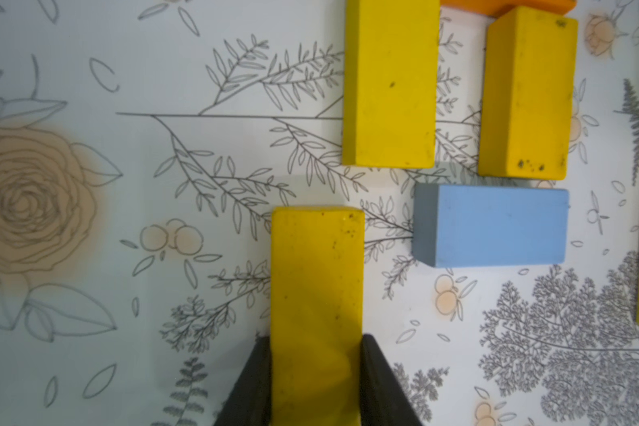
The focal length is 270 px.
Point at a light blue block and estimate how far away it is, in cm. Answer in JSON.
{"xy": [491, 227], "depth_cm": 10.1}
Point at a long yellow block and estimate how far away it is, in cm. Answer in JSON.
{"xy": [318, 274], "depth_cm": 8.4}
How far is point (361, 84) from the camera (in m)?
0.087
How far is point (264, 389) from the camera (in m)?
0.076
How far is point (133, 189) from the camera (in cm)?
8.7
